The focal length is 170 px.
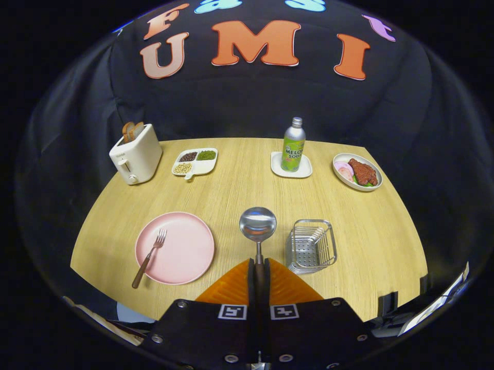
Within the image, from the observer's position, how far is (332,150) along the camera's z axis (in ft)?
2.037

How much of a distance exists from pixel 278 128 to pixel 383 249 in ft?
2.269

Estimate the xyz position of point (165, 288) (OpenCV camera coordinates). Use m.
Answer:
(-0.176, 0.242, 0.256)

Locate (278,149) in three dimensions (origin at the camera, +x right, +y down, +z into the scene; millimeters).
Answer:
(119, -161, 636)

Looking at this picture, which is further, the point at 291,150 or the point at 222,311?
the point at 291,150

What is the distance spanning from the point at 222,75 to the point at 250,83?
0.129m

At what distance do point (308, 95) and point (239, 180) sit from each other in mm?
512

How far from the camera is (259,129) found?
754 mm

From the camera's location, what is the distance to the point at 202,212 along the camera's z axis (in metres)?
0.419

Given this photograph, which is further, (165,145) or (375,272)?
(165,145)

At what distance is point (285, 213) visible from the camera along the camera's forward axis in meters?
0.405

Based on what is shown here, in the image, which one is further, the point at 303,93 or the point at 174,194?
the point at 303,93

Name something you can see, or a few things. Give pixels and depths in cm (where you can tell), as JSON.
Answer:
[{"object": "pink plate", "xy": [183, 251], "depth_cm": 32.8}, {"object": "fork", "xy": [149, 257], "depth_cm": 29.0}, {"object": "soda bottle", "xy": [293, 145], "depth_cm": 43.8}, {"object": "spoon", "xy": [257, 225]}, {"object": "wire cutlery holder", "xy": [312, 246]}, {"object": "white toaster", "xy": [135, 154], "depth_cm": 43.1}]

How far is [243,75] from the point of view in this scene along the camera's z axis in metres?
0.558

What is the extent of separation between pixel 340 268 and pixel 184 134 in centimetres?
93.2

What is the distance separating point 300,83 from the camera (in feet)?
1.797

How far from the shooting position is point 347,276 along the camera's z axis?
257mm

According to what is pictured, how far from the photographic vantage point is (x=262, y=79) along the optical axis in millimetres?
562
